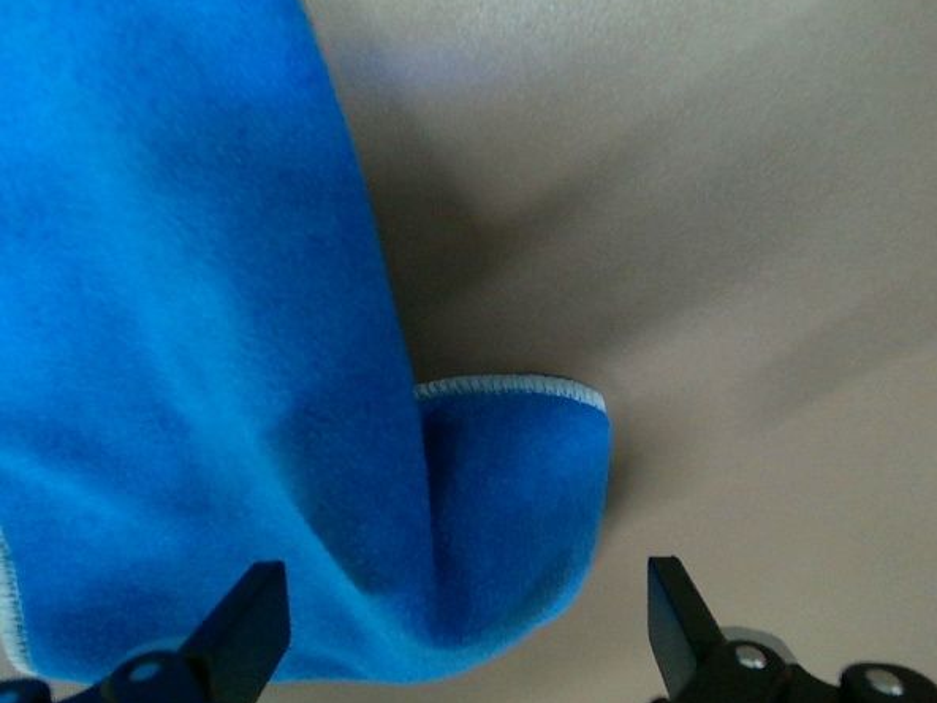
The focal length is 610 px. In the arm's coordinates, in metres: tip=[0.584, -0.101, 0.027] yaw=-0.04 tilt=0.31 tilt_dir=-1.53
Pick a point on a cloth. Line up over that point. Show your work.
Cloth: at (192, 279)
Where the gripper would land: (469, 567)
Offset right in the image ~ -0.060 m
Offset up in the image ~ 0.080 m
Image right, in the arm's axes = (cos(yaw), sin(yaw)) = (cos(-0.04), sin(-0.04)) = (0.999, -0.040)
Image up, in the arm's axes = (-sin(yaw), cos(yaw)) = (0.040, 0.999)
Move = offset right * image right + offset up * image up = -0.060 * (0.999, -0.040) + 0.080 * (0.040, 0.999) = (-0.057, 0.082) m
Goal = tip + move = (0.584, -0.101) + (-0.057, 0.082) = (0.527, -0.019) m
Length of the move = sqrt((-0.057)**2 + 0.082**2) = 0.100 m
Lined up before moving (within 0.02 m)? 0.100 >= 0.02, so no
